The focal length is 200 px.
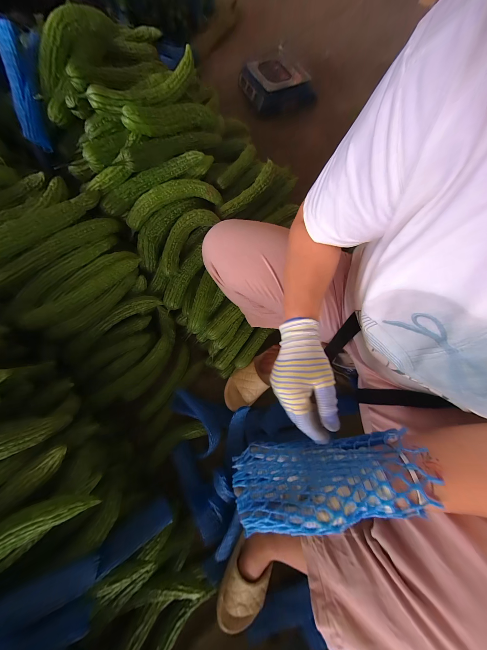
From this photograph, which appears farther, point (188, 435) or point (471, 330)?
point (188, 435)

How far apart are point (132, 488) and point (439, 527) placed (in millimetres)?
553

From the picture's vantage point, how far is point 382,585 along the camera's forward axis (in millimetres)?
253

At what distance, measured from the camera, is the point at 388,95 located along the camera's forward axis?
0.487 feet

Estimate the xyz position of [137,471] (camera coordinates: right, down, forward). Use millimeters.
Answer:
(-259, 356, 499)

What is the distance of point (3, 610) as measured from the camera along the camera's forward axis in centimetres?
28.3

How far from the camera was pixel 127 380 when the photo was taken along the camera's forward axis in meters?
0.56

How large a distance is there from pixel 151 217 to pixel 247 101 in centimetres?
86.1

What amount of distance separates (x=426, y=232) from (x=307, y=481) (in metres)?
0.28

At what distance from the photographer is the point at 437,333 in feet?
0.66

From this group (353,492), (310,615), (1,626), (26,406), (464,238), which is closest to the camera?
(464,238)

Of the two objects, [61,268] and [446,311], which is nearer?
[446,311]

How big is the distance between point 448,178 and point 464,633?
1.296ft

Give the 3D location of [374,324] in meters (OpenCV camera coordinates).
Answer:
(0.172, 0.000, 0.269)

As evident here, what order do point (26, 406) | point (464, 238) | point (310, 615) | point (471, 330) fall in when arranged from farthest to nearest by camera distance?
point (310, 615) > point (26, 406) > point (471, 330) > point (464, 238)

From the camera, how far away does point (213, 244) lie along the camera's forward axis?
40.8cm

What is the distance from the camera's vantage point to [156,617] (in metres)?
0.43

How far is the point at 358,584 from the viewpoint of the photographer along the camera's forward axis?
0.27 m

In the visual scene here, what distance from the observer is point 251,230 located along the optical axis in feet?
1.35

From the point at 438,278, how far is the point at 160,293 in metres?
0.56

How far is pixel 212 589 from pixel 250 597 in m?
0.10

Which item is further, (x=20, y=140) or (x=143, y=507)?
(x=20, y=140)

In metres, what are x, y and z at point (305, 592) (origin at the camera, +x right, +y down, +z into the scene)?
(0.142, 0.608, 0.464)
